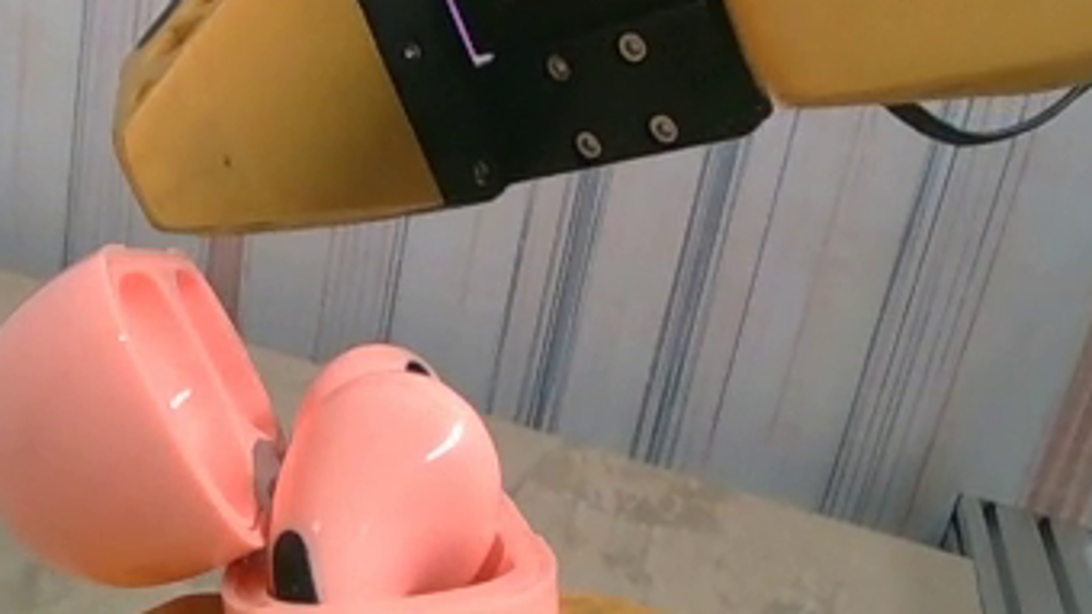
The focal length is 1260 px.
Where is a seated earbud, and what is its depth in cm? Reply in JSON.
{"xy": [390, 467], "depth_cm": 7.6}
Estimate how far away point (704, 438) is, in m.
0.76
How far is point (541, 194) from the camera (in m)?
0.76
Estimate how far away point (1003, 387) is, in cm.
70.3
